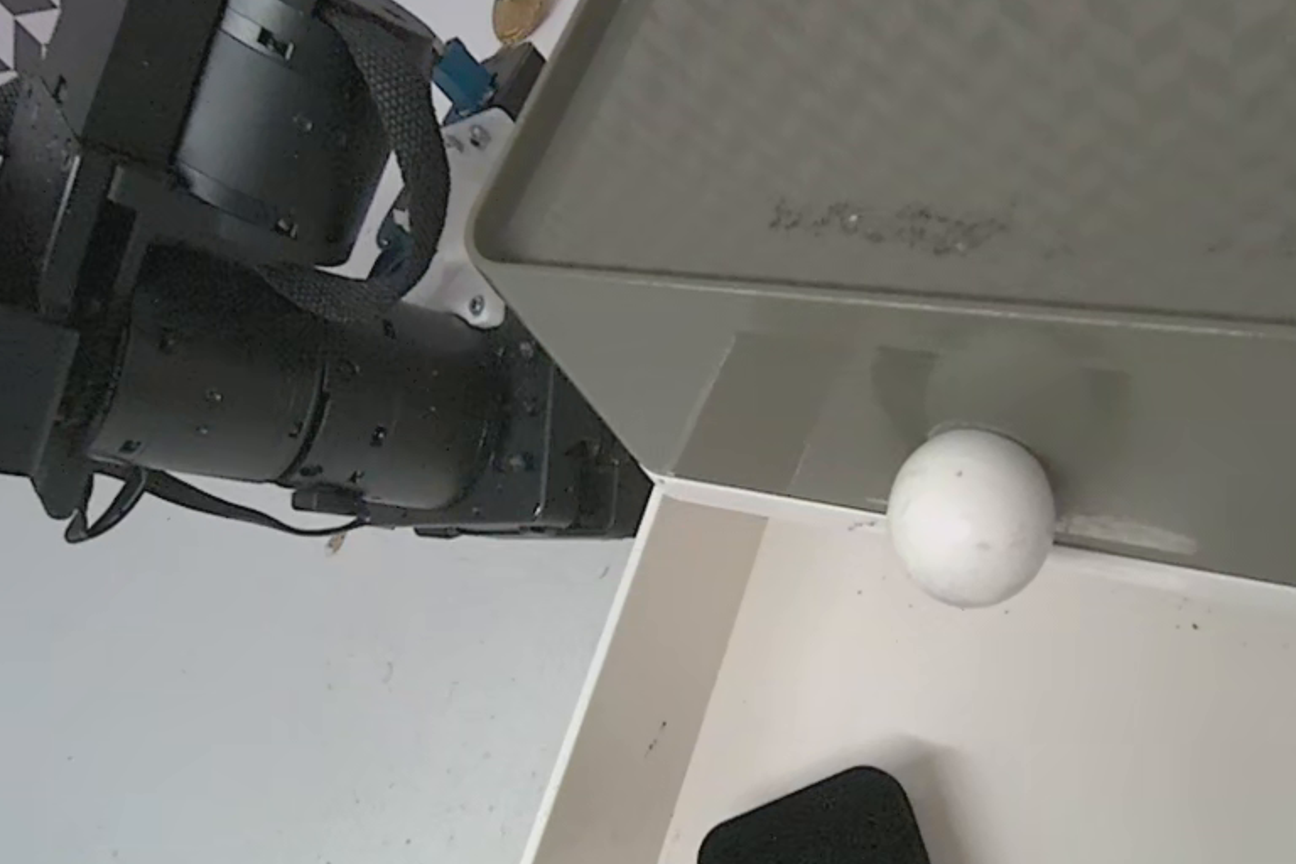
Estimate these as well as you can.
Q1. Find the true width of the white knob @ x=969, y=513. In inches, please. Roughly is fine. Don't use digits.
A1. one inch

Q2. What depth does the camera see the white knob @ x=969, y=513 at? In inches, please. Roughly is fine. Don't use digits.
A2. seven inches

